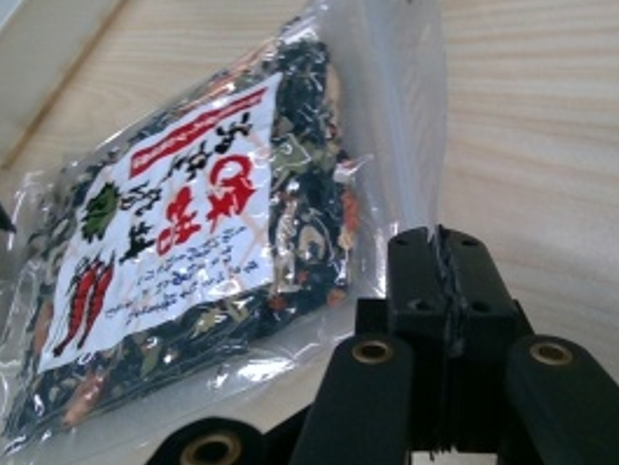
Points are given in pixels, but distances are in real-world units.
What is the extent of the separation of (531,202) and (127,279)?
0.149 metres

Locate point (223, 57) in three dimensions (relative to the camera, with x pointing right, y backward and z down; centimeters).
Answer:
(-4.2, -26.3, -8.8)

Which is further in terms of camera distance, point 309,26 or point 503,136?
point 309,26

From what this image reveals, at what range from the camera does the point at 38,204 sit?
316 mm

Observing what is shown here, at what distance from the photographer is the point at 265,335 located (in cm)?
15.2

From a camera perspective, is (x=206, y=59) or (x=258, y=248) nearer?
(x=258, y=248)

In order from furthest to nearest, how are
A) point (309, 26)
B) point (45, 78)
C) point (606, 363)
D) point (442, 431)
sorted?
point (45, 78), point (309, 26), point (606, 363), point (442, 431)

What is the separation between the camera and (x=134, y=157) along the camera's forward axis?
24.4 cm

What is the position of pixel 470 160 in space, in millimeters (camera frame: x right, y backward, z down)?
(47, -143, -21)

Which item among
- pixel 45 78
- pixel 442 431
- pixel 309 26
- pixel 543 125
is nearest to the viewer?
pixel 442 431

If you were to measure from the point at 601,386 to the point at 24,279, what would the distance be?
283mm

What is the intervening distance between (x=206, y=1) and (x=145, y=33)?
58 mm

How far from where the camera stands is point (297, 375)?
5.83 inches

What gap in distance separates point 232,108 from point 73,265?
9.7 cm

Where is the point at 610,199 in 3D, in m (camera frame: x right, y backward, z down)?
(0.072, -0.113, -0.008)

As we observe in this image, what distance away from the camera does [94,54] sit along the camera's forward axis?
15.22 inches

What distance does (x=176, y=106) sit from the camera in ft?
0.821

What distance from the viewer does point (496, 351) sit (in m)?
0.071

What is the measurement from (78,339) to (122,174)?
77 millimetres

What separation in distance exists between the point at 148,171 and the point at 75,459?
0.371ft

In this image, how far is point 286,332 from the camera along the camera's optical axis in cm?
14.9

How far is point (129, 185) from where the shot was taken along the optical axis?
23.4 cm

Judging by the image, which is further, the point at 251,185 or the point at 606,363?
the point at 251,185
